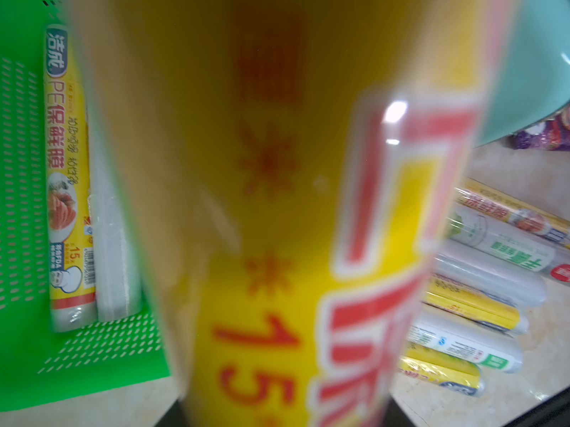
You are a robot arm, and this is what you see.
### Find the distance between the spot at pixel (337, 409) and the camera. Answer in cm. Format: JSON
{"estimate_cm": 5}

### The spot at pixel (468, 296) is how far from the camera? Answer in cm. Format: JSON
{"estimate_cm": 32}

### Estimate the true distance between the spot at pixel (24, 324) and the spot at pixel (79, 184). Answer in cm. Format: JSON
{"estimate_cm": 14}

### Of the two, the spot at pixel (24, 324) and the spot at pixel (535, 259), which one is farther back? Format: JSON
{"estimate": "spot at pixel (535, 259)"}

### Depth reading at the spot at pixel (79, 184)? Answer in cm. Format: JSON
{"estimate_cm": 25}

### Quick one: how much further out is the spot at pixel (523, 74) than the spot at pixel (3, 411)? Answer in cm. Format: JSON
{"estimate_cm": 3}

